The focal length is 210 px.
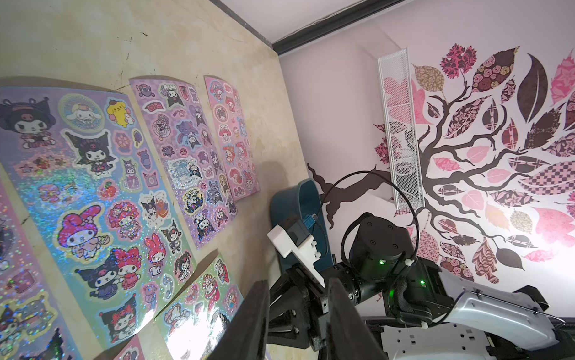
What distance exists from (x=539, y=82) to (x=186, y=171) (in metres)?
0.877

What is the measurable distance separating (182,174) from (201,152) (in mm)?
38

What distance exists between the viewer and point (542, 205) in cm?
60.4

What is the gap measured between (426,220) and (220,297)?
28.41 inches

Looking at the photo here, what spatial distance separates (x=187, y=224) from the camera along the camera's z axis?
0.226 metres

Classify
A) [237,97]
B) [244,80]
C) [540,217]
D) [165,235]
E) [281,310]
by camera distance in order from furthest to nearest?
[540,217] > [244,80] > [237,97] > [281,310] > [165,235]

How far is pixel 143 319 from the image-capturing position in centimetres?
17.1

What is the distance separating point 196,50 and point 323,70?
1.623 ft

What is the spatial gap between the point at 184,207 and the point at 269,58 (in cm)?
47.9

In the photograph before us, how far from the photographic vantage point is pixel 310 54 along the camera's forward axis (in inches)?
26.78

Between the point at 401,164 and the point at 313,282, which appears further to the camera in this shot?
the point at 401,164

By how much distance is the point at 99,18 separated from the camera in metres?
0.179

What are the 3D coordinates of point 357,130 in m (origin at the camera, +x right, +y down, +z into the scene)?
(0.238, -0.159, 0.698)

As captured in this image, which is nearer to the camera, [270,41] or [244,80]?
[244,80]

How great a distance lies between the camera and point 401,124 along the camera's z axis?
25.49 inches

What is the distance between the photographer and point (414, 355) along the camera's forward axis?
428 millimetres

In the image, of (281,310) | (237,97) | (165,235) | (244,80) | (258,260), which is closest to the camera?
(165,235)

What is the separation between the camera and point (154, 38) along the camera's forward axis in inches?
8.92

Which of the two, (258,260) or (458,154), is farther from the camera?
(458,154)

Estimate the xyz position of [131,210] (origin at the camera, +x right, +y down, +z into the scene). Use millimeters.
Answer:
(-125, 23, 173)

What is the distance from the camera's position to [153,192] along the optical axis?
19.6 centimetres

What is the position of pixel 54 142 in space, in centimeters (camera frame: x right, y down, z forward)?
(-14.8, -2.2, 13.8)

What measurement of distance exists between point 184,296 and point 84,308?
0.260 feet
